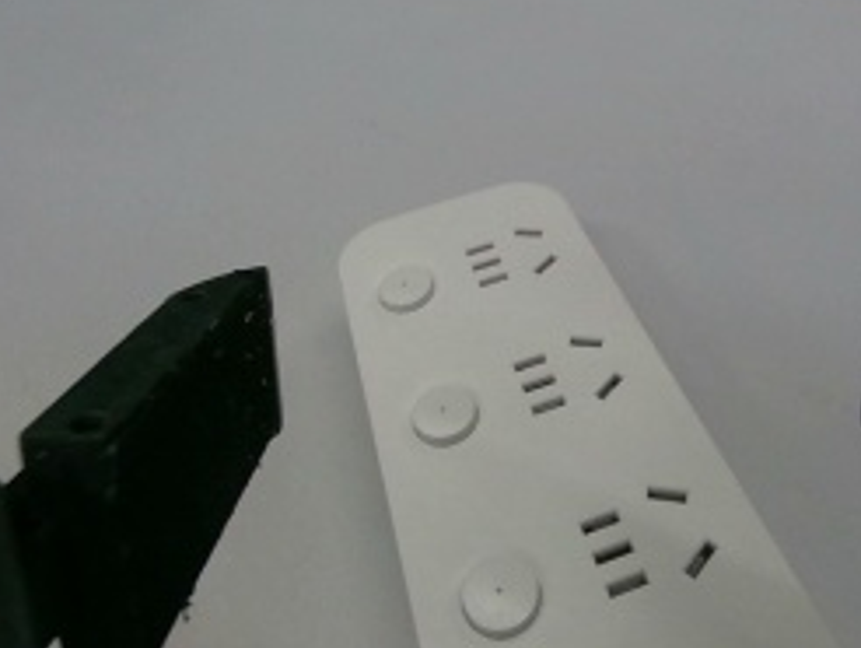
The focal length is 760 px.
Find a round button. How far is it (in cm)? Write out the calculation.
Position in the image: (502, 586)
Edges: (465, 615), (537, 579)
Size in pixels = √((537 − 465)² + (615 − 579)²) = 80 px
Actual size ≈ 1.4 cm
Depth = focal length × actual size / size in pixels = 760 × 1.4 / 80 = 13.3 cm
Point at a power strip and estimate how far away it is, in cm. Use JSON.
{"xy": [582, 537], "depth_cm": 14.4}
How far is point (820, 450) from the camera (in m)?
0.18
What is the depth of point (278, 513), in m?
0.19
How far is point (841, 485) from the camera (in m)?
0.18
